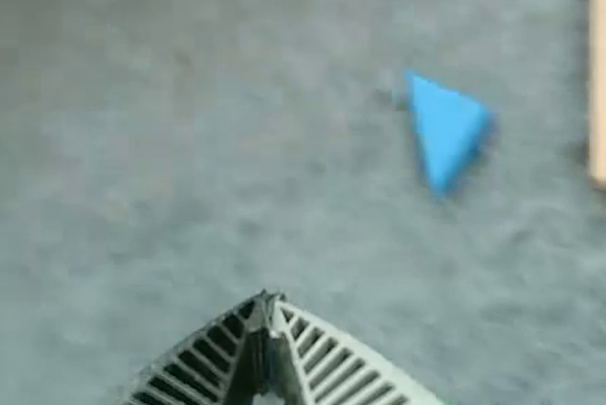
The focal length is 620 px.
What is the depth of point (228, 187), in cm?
25.1
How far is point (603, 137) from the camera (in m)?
0.182
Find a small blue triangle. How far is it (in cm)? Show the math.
Location: (449, 128)
Endpoints: (416, 135), (491, 116)
Apparent size = √((491 − 416)² + (135 − 116)²) = 77 px
Real size ≈ 2.4 cm
Distance = focal length × real size ÷ apparent size = 620 × 2.4 ÷ 77 = 19.3 cm
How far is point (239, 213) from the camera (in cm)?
24.5
